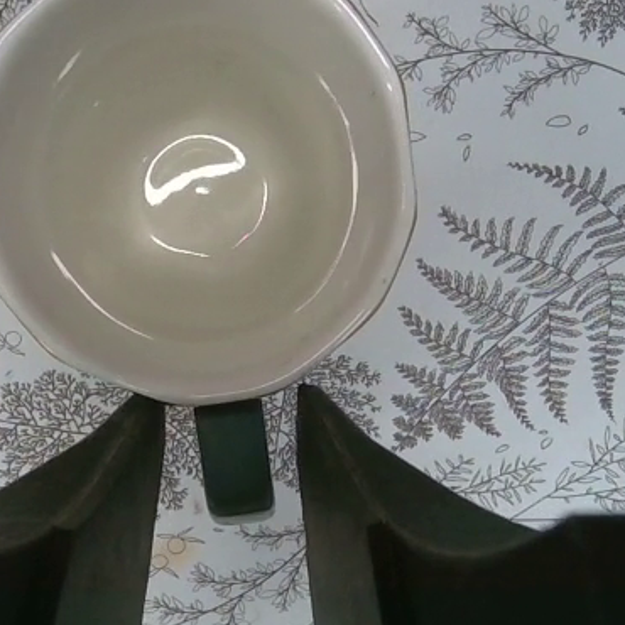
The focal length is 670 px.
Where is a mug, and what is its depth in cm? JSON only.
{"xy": [188, 147], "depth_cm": 13.9}
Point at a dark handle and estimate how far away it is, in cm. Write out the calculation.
Pixel: (232, 441)
Opposite edges: (202, 464), (268, 456)
Span in the image = √((268 − 202)² + (464 − 456)²) = 66 px
Actual span ≈ 1.4 cm
Distance from the camera = focal length × actual span ÷ span in the image = 670 × 1.4 ÷ 66 = 14.2 cm
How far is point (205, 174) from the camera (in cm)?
14.1
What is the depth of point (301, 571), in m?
0.251
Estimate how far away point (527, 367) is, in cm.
24.3
